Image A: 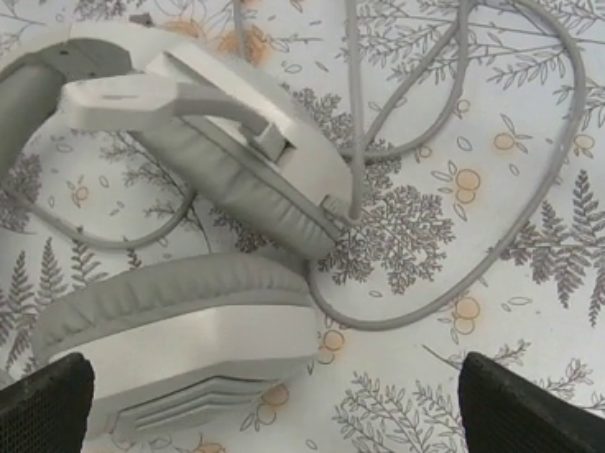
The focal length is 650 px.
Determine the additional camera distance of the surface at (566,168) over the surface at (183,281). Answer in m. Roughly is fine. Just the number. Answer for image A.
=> 0.07
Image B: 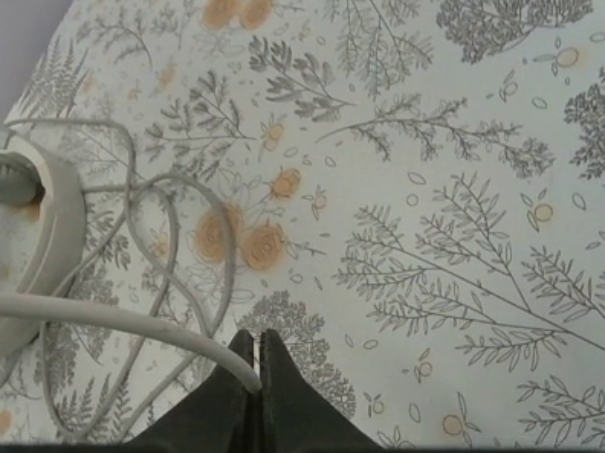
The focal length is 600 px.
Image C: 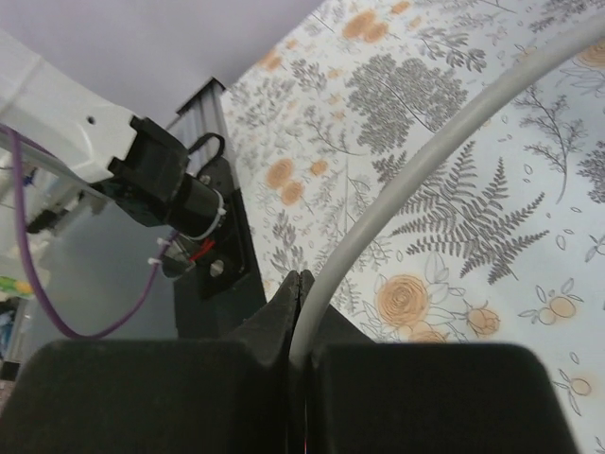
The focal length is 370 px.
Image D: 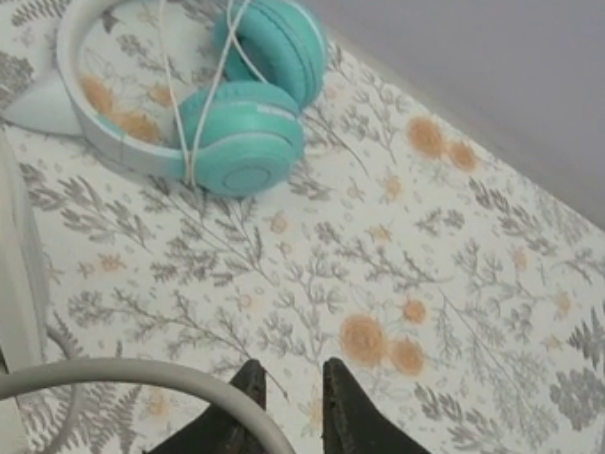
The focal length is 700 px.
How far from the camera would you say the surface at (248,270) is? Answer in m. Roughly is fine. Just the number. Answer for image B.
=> 0.35
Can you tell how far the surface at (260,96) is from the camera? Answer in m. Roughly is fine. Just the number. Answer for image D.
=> 0.46
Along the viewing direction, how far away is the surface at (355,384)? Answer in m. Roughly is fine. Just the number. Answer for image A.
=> 0.29
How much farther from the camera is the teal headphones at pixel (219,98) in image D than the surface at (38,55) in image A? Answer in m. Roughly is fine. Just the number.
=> 0.15
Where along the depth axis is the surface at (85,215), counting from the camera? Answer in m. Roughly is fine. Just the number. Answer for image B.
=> 0.47
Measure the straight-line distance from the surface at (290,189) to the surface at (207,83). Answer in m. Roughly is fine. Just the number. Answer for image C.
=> 0.36
